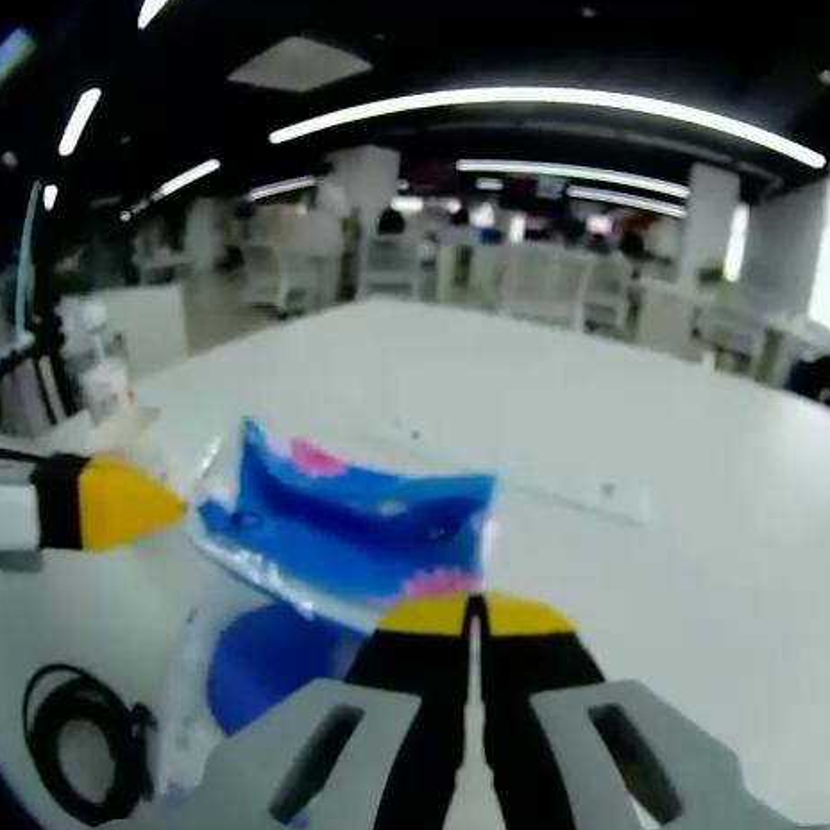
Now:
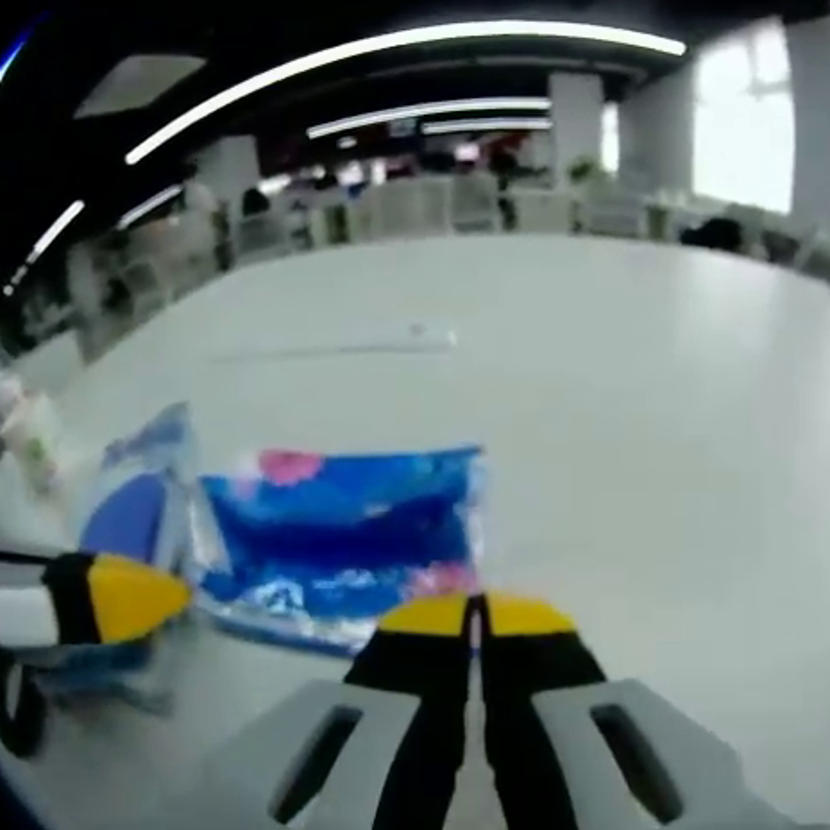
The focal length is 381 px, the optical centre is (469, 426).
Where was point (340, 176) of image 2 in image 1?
[472, 215]
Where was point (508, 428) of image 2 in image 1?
[694, 647]
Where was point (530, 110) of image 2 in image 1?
[668, 195]
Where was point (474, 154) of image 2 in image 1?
[606, 228]
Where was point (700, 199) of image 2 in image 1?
[816, 328]
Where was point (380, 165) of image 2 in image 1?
[520, 220]
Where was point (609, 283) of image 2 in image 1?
[761, 460]
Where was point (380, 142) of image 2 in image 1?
[526, 197]
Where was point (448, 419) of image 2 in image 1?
[647, 627]
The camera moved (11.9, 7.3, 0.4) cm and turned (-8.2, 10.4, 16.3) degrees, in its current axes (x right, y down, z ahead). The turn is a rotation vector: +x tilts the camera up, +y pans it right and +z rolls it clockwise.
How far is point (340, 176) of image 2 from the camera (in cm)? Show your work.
In image 1: (472, 215)
Lens distortion: too large to triangulate
Depth ≈ 342.7 cm
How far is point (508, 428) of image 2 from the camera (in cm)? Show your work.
In image 1: (694, 647)
Lens distortion: too large to triangulate
Depth ≈ 22.7 cm
